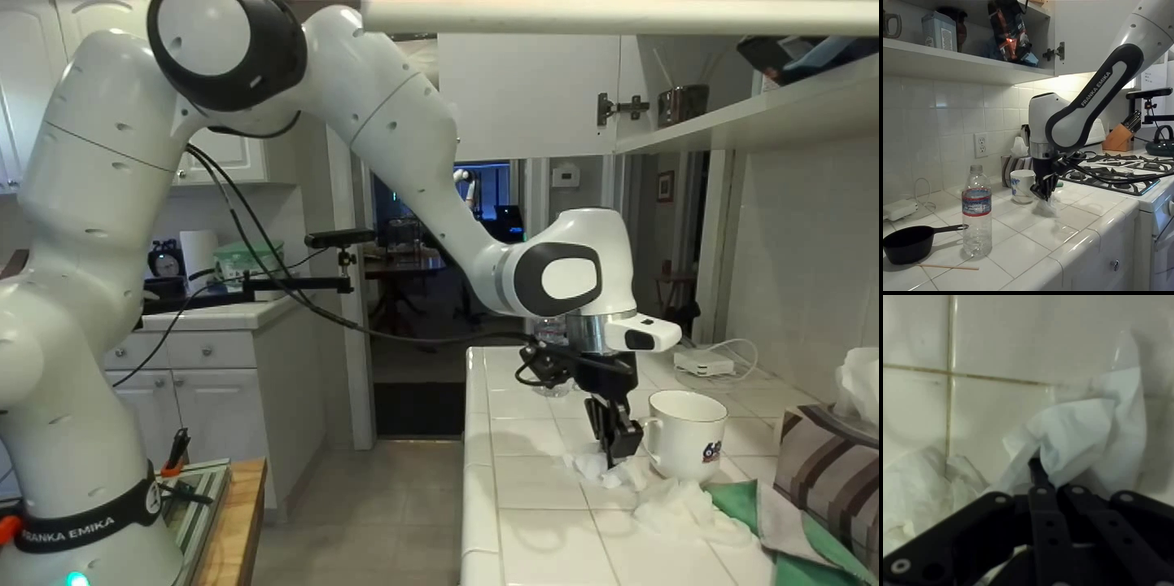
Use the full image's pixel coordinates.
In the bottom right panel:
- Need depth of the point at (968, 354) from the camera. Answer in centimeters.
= 14.9
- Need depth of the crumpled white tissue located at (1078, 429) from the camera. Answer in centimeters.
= 14.3
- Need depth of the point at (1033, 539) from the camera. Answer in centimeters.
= 9.1
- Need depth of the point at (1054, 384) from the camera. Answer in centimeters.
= 15.5
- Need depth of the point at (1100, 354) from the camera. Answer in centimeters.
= 14.9
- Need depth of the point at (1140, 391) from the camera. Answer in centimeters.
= 14.5
